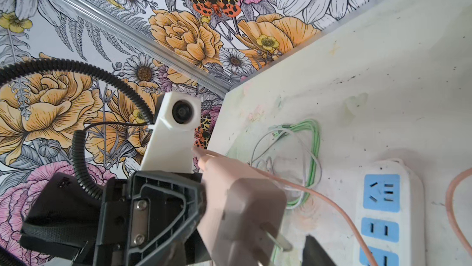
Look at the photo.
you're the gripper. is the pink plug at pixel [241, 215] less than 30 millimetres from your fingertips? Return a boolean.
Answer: True
